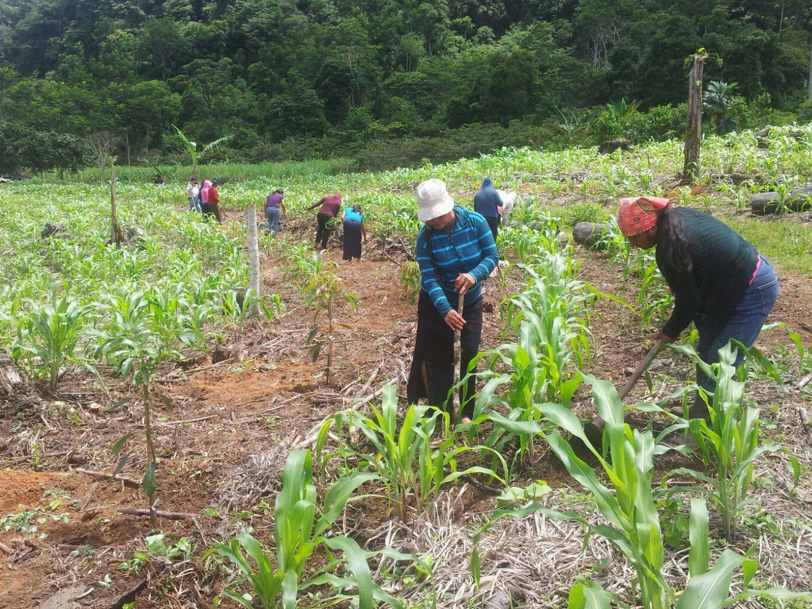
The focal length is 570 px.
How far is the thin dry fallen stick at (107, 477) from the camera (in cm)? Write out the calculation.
Edge pixels: (74, 469), (141, 484)
True size ≈ 33.7 cm
Apparent size = √((141 - 74)² + (484 - 469)²) = 69 px
Depth = focal length × true size / apparent size = 570 × 33.7 / 69 = 278.4 cm
